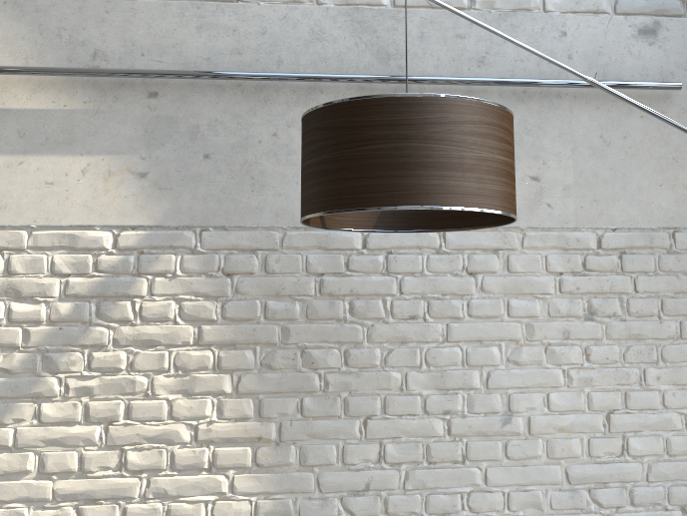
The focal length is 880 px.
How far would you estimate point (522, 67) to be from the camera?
3.07 m

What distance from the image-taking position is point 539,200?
3037 mm

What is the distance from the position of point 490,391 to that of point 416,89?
106cm

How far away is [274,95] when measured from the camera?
3.00 metres

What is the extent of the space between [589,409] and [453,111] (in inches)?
55.8

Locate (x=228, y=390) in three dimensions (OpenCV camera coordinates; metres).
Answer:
(-0.37, 0.42, 2.93)

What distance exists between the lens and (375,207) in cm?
202

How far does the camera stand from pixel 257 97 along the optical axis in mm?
3000

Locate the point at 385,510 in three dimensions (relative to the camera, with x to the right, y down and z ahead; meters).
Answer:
(0.14, 0.81, 2.94)

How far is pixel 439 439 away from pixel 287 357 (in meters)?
0.57

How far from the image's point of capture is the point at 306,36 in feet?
9.93

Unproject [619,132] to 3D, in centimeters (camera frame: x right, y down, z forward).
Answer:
(99, -45, 307)

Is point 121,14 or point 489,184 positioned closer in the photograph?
point 489,184

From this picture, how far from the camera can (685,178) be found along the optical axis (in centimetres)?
307

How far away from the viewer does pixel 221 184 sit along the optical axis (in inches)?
117

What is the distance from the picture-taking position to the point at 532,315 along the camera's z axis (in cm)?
301

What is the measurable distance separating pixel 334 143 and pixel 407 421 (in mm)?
1208

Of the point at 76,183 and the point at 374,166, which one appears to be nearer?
the point at 374,166

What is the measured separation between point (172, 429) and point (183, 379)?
0.51 ft

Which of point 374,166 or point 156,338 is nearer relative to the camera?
point 374,166

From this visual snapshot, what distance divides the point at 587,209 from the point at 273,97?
3.80 feet
